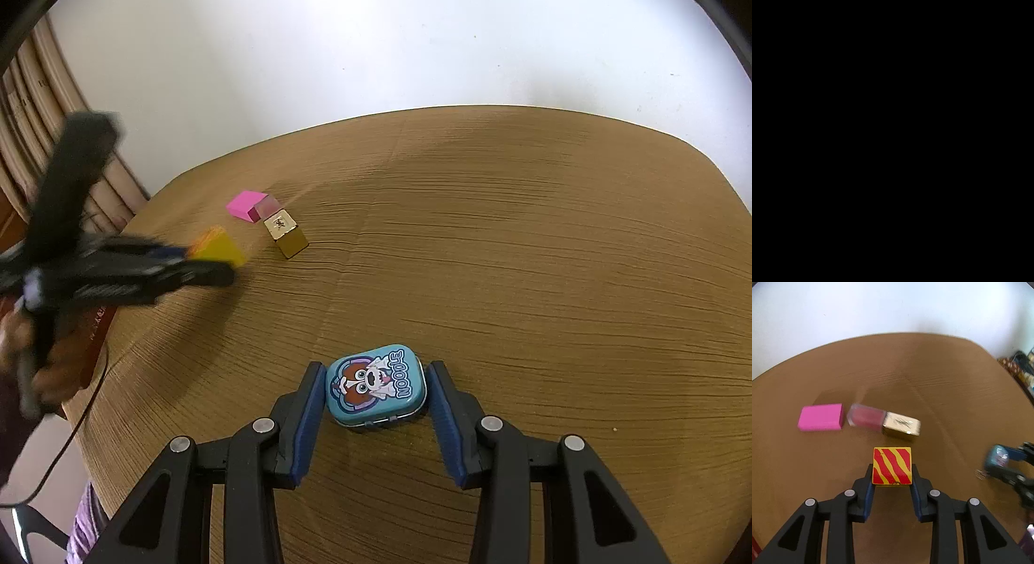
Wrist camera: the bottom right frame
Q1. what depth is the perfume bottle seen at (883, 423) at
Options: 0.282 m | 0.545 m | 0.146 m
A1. 0.146 m

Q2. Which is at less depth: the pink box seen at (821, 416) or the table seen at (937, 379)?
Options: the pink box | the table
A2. the pink box

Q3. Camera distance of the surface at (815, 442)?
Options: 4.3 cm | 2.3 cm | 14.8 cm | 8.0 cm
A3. 14.8 cm

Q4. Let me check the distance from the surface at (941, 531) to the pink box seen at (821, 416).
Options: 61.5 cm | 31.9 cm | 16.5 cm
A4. 16.5 cm

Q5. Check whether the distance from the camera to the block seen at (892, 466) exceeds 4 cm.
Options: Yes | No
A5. Yes

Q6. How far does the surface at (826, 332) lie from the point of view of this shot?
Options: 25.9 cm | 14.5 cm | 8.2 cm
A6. 25.9 cm

